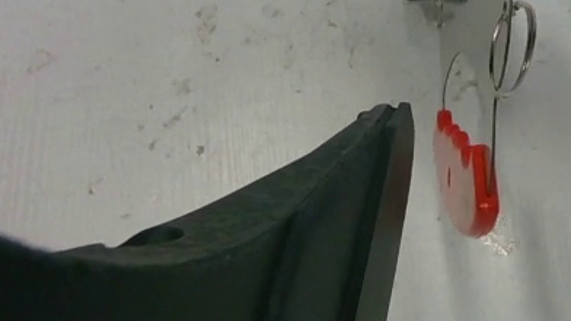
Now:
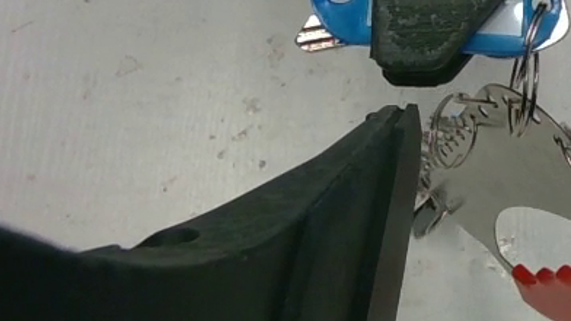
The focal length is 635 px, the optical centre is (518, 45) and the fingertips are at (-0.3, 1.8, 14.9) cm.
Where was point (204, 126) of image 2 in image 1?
[131, 116]
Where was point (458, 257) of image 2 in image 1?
[450, 237]
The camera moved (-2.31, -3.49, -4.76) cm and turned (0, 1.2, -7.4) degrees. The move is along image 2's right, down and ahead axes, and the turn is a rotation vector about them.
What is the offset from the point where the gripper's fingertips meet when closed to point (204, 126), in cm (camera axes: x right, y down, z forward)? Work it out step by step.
Same point in image 1: (131, 116)
Lens distortion: small
Without the rotation = (131, 116) rotated by (0, -1.2, 7.4) degrees = (107, 65)
Shift in x = 107 - 204 = -97 px
Pixels from centre = 107 - 518 = -411 px
Depth = (focal length * move right - pixels from centre * move ahead) / shift = (635 * (-2.31) - (-411) * (-4.76)) / (-97) = (-1466.85 - 1956.36) / (-97) = -3423.21 / (-97) = 35.3 cm
Right of the camera: about -17.6 cm
Down from the camera: about 4.5 cm
From the fingertips = (right, down, depth) - fingertips = (-17.6, 4.5, 35.3) - (-0.3, 1.8, 14.9) = (-17.3, 2.7, 20.4) cm
Between the fingers? no
